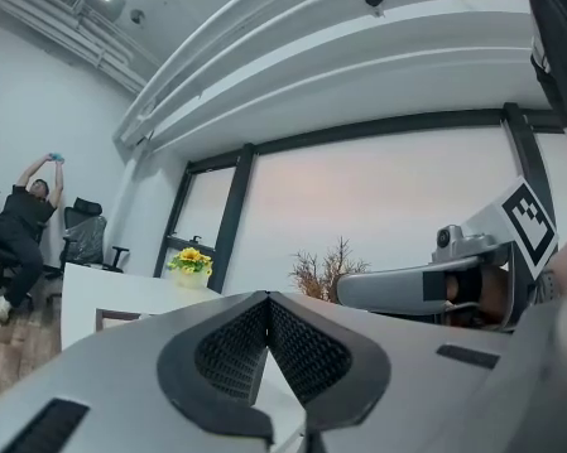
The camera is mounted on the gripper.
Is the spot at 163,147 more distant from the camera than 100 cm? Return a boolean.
true
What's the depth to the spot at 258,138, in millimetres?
1331 mm
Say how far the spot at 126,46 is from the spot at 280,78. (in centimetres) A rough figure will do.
254 cm
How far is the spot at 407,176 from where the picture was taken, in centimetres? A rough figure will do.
86 cm
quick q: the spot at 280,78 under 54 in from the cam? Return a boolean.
true
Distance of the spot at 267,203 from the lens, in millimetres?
1293 mm
